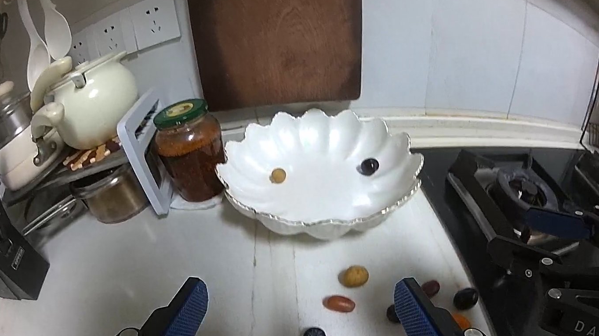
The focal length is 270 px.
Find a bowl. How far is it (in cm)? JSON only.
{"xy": [326, 197], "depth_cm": 38.8}
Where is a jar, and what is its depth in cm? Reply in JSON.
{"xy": [187, 138], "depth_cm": 33.4}
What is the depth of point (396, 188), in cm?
36.3
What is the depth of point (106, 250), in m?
0.35
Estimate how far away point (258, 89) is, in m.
0.41
